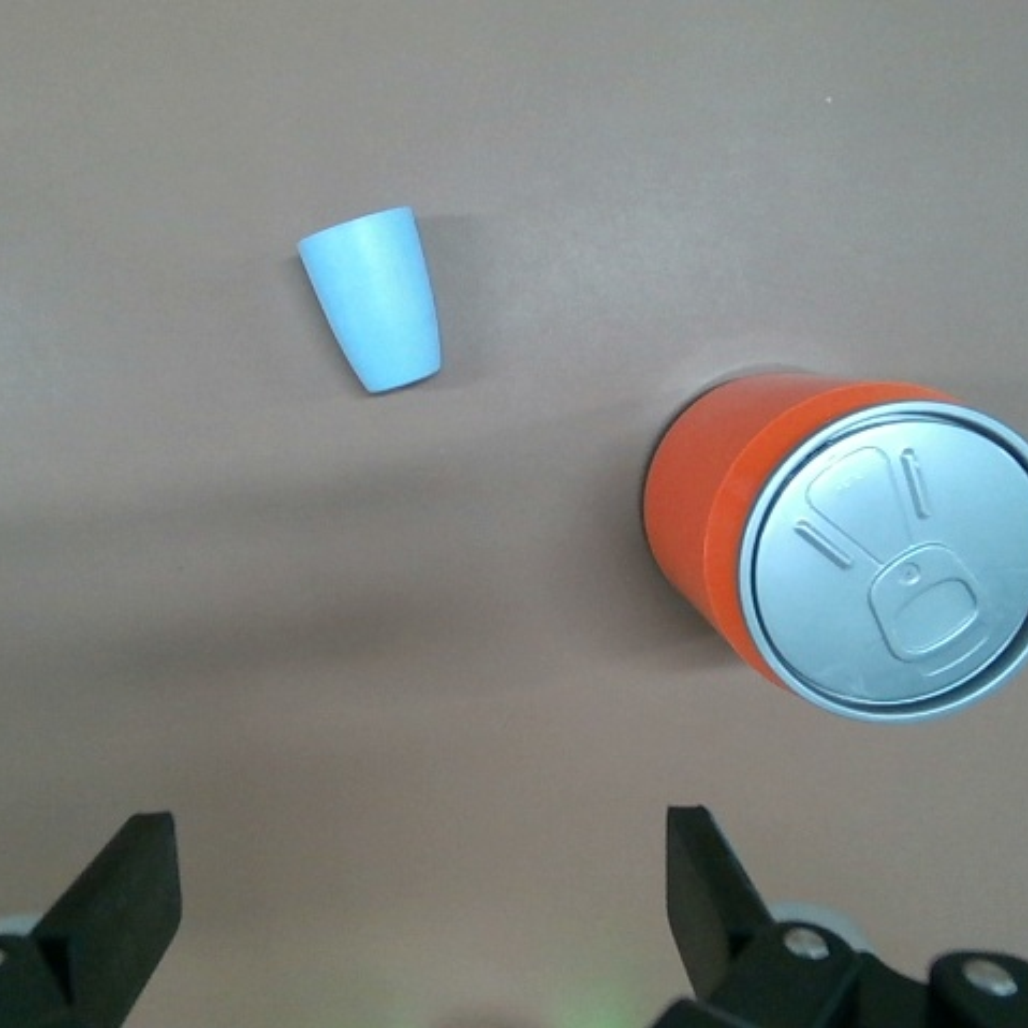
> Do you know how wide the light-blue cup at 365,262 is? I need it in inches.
Around 2.8 in across.
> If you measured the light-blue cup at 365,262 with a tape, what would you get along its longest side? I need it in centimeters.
Around 10.8 cm long.
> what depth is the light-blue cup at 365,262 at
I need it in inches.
Depth: 20.3 in.
